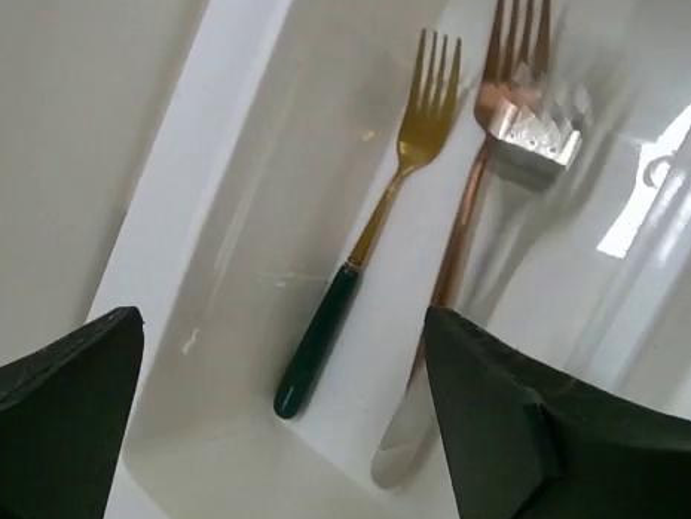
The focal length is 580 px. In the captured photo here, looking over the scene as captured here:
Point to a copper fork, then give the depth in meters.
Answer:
(476,189), 0.248 meters

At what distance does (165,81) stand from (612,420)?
0.352m

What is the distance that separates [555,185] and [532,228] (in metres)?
0.019

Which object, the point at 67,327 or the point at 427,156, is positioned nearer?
the point at 427,156

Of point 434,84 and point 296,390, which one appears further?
point 296,390

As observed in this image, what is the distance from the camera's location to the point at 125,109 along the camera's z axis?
35.3 centimetres

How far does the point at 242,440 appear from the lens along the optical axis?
26.9 centimetres

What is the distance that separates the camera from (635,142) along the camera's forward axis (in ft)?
0.720

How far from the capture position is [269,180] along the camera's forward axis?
22.5 cm

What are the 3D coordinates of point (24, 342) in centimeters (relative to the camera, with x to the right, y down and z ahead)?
(-21.6, 5.6, 37.4)

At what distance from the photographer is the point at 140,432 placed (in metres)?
0.230

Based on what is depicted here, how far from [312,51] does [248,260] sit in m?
0.085

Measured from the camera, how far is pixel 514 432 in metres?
0.090

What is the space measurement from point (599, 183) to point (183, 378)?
0.180 m

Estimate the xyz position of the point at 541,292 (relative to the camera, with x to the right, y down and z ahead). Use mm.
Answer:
(76, 13, 233)

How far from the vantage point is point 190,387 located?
0.795 ft

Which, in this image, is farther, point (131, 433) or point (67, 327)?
point (67, 327)

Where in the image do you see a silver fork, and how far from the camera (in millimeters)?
(535, 136), 237 millimeters

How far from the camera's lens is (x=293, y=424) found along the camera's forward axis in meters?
0.290

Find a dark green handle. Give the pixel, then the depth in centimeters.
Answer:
(318, 341), 27.7 centimeters
